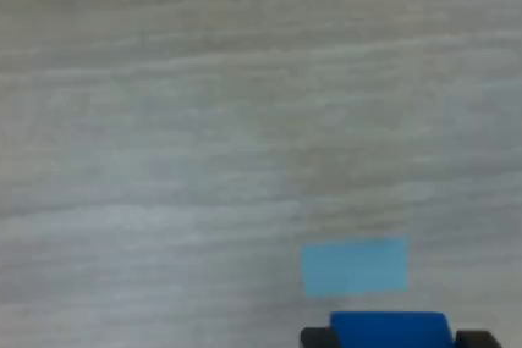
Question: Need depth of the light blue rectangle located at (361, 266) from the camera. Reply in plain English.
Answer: The light blue rectangle located at (361, 266) is at a depth of 19.5 cm.

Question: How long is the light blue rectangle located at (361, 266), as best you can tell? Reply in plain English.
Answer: The true length of the light blue rectangle located at (361, 266), not its pixel size, is 2.7 cm.

